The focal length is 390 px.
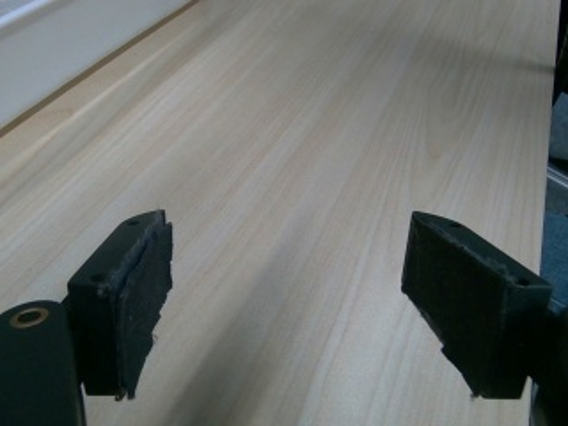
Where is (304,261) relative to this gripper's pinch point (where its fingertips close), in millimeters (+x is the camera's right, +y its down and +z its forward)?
(8, 14, 57)

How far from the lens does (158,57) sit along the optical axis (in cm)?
21.0

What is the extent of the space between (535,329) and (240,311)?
10.1 cm

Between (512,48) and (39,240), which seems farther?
(512,48)

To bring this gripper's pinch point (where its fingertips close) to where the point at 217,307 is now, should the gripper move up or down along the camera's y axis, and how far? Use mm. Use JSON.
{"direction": "down", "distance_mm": 30}

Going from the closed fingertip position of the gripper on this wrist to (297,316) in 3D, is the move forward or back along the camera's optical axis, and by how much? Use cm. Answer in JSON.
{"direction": "forward", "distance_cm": 4.3}

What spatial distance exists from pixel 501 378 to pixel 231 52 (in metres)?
0.21

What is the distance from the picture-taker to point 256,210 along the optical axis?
177 millimetres

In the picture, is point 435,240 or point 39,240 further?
point 39,240

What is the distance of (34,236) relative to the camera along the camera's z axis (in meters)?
0.14

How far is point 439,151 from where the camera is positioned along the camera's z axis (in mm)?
233

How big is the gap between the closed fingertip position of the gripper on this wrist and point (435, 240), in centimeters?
4.1

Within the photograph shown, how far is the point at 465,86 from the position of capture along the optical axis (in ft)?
0.91

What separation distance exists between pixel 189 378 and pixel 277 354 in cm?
3.4

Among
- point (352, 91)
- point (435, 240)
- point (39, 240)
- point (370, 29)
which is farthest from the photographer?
point (370, 29)

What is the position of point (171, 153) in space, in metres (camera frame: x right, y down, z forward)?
(-0.054, -0.028, 0.180)

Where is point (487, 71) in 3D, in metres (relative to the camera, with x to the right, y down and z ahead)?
(0.149, -0.104, 0.296)

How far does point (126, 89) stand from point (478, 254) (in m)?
0.18

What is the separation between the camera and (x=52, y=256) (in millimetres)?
140

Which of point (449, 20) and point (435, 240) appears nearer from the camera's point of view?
point (435, 240)

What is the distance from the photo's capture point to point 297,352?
5.87 inches

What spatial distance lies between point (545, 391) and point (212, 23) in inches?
9.56

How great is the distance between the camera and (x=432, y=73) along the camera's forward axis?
275 mm

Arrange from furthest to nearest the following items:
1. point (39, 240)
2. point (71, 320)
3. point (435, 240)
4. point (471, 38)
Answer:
point (471, 38) → point (39, 240) → point (435, 240) → point (71, 320)

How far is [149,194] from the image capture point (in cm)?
16.6

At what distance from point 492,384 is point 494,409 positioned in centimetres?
10.4

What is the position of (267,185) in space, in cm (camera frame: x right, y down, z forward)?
(-0.9, -1.3, 18.6)
